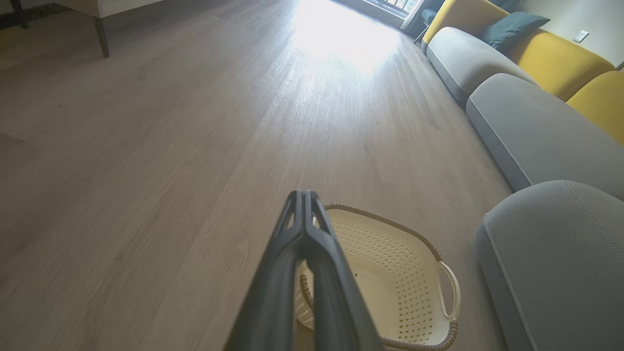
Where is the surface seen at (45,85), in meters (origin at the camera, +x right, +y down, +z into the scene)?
(-0.803, -0.256, 0.682)

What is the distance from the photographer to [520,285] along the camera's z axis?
1.765 ft

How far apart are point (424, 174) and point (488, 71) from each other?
116.5 cm

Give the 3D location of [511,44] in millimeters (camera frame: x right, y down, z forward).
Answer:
(1805, -1125, 2055)

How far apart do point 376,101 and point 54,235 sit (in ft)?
4.39

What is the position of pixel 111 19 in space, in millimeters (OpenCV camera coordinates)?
(-898, -679, 1036)

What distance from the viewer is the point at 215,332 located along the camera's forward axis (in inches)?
16.46

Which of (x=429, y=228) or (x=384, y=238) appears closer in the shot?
(x=384, y=238)

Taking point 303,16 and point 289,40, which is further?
point 303,16

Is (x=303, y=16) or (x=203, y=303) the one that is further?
(x=303, y=16)

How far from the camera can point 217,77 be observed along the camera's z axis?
983mm

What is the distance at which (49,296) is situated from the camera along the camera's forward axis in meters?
0.38

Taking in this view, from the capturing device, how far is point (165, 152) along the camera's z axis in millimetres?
654

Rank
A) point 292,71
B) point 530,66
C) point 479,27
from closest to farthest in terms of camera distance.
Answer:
point 292,71 → point 530,66 → point 479,27

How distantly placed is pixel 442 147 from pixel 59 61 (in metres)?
1.61

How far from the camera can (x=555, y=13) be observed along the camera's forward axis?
86.27 inches

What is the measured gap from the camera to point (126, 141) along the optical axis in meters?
0.64

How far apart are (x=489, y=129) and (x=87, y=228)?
177.2 centimetres

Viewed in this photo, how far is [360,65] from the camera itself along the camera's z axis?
166.1cm

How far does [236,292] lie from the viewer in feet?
1.55

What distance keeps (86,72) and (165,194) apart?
1.919ft

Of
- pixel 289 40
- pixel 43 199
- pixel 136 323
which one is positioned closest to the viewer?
pixel 136 323

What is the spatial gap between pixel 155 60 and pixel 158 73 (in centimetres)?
9.6
